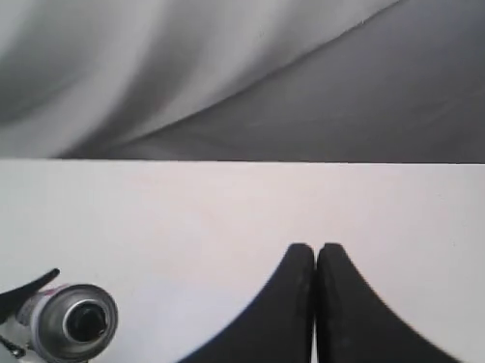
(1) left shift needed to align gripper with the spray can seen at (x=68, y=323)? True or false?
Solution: True
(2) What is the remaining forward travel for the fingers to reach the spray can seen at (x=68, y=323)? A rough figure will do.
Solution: 0.19 meters
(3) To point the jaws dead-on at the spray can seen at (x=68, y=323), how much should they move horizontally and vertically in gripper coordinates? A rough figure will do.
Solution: 0.17 meters to the left, 0.15 meters down
